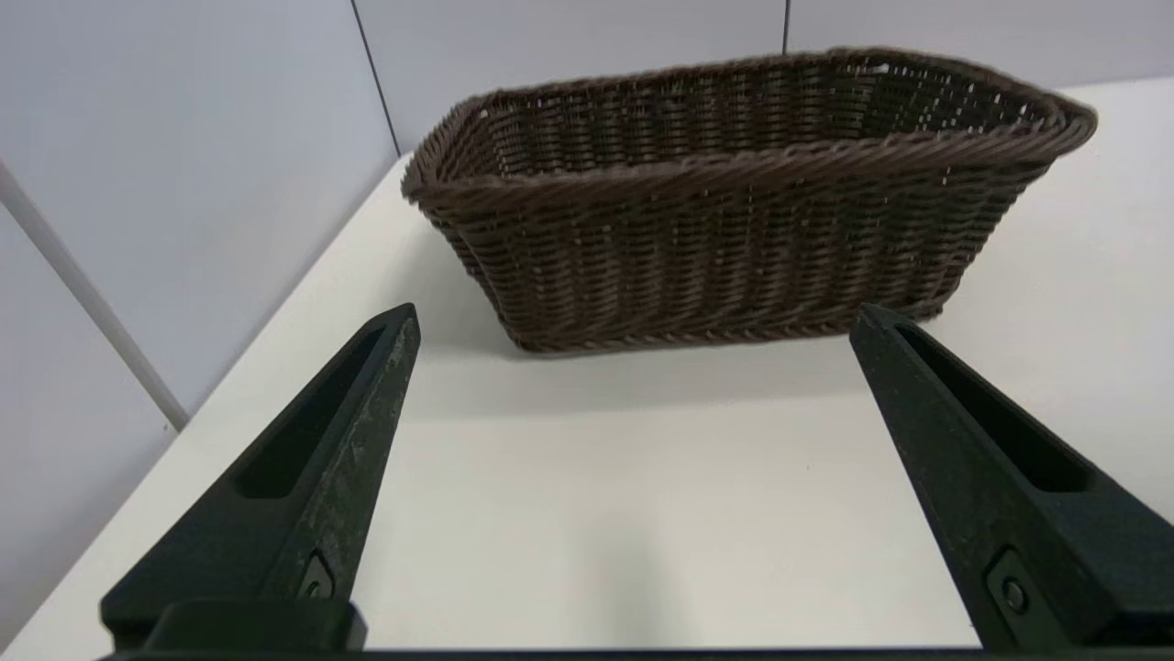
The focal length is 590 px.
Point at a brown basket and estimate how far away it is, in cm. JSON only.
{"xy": [707, 203], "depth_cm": 24.8}
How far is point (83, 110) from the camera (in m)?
0.273
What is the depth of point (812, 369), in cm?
28.9
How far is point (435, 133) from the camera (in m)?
0.321
